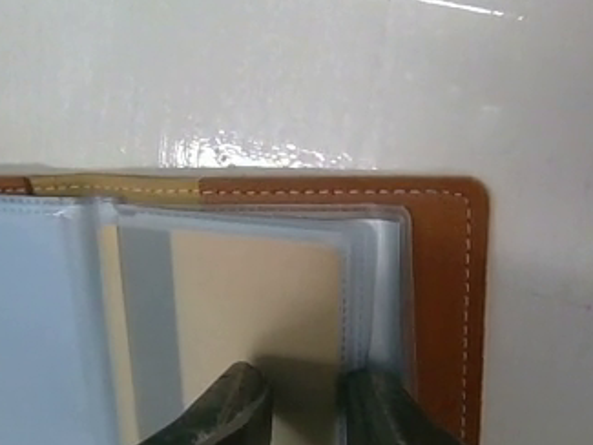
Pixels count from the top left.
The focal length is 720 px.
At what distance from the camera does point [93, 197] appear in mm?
157 mm.
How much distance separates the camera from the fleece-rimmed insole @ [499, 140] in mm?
Can't see any fleece-rimmed insole.
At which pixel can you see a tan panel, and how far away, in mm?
[260, 303], 145 mm
